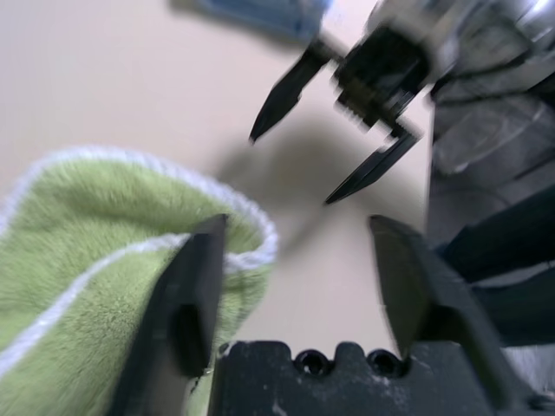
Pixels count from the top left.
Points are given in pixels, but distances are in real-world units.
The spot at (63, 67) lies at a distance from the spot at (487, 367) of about 33.2 centimeters.
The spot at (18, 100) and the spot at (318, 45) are 22.1 centimeters apart.
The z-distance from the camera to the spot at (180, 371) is 7.8 centimeters.
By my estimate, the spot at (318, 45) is 22.7 centimeters from the camera.
